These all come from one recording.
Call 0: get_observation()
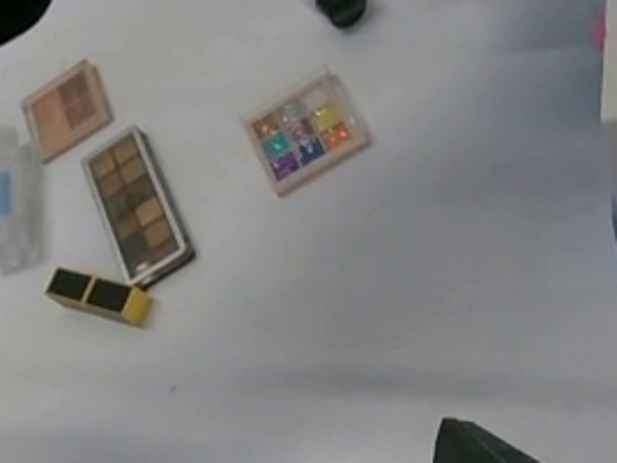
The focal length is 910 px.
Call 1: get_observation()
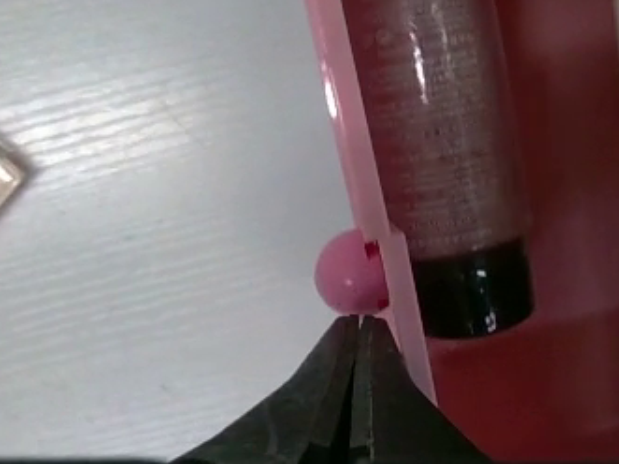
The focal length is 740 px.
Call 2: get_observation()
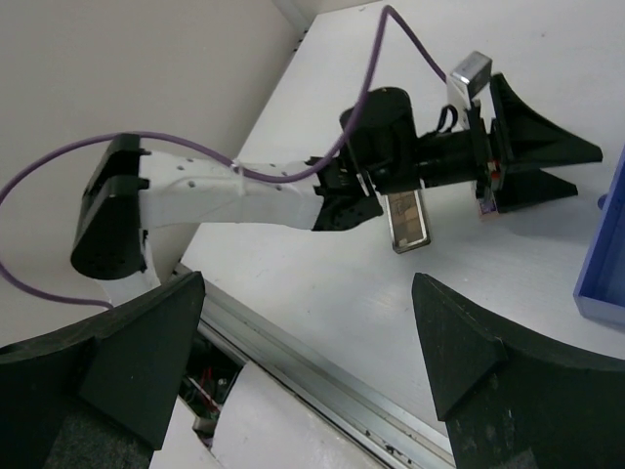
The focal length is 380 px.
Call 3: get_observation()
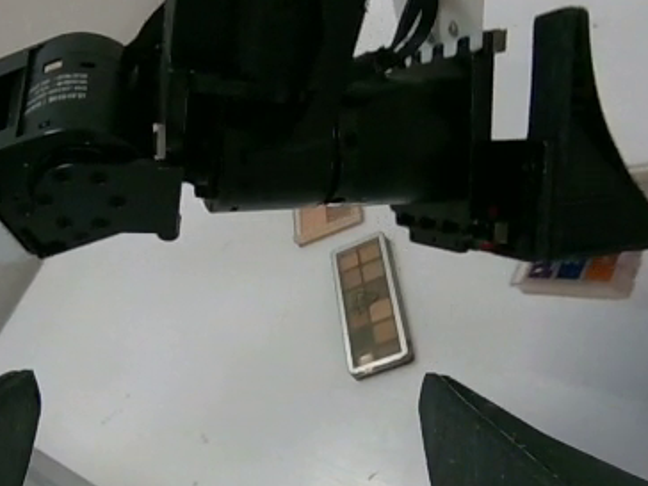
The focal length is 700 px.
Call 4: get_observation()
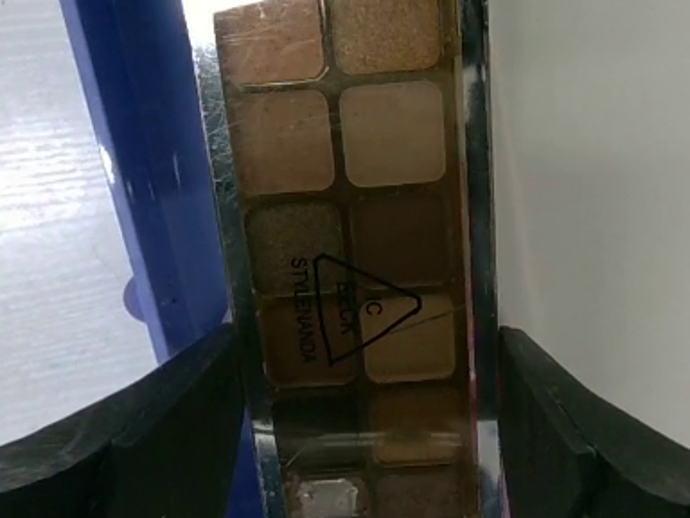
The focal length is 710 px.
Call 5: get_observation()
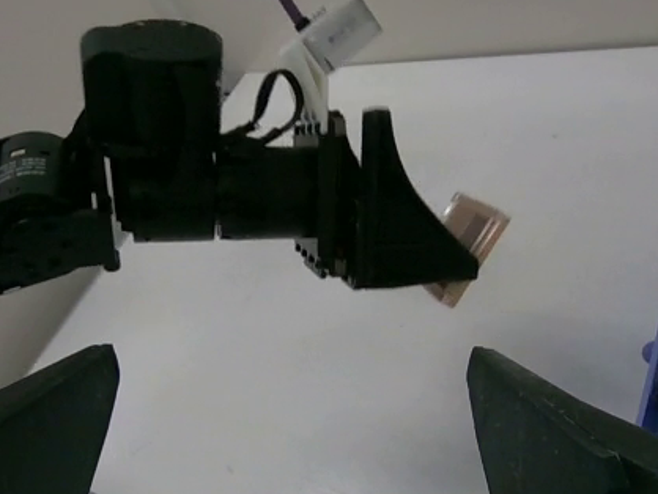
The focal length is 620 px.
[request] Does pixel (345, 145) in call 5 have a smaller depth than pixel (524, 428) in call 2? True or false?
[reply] false
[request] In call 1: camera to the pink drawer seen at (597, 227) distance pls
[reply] 235 millimeters
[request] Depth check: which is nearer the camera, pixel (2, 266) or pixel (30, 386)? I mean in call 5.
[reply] pixel (30, 386)
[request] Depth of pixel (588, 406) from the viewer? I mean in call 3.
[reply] 467 millimeters
